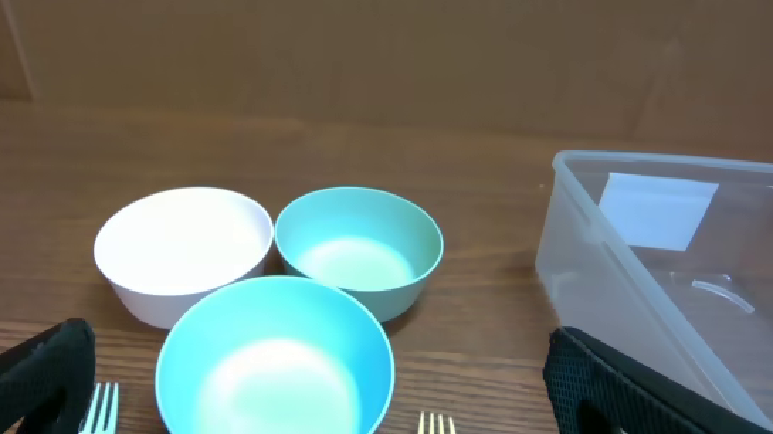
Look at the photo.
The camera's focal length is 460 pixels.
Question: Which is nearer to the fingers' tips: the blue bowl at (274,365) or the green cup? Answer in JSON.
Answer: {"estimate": "blue bowl"}

